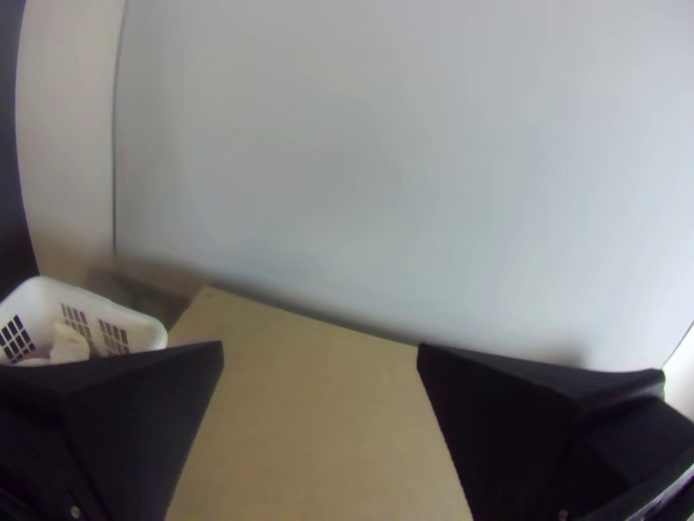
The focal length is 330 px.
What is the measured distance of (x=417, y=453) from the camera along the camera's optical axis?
0.44 metres

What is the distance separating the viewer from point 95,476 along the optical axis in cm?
3.8

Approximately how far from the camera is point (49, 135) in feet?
2.02

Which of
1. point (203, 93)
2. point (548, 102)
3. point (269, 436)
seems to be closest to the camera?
point (269, 436)

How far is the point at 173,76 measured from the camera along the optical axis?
543mm

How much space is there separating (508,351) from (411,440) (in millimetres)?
458

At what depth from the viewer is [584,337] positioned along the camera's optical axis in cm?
73.6

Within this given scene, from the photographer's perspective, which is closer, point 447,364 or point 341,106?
point 447,364

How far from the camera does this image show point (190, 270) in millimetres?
762

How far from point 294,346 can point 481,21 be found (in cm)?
67.9

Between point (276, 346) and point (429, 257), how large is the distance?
354mm

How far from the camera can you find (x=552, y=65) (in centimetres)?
45.5

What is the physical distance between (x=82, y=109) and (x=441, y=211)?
90.0 cm

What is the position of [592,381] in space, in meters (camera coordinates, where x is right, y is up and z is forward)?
(0.051, -0.024, 0.051)

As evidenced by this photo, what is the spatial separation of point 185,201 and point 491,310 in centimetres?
74.2

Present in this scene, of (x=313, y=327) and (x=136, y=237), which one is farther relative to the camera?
(x=136, y=237)

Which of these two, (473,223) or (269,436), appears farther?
(473,223)

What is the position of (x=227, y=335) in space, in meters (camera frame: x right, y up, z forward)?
(-0.207, -0.131, 0.547)

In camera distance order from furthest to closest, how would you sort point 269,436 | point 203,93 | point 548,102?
1. point 203,93
2. point 548,102
3. point 269,436

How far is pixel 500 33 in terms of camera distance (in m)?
0.45

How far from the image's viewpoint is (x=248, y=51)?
1.687 feet

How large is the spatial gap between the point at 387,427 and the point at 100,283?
0.94 meters

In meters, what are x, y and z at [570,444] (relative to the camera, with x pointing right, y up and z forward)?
(0.041, -0.033, 0.043)
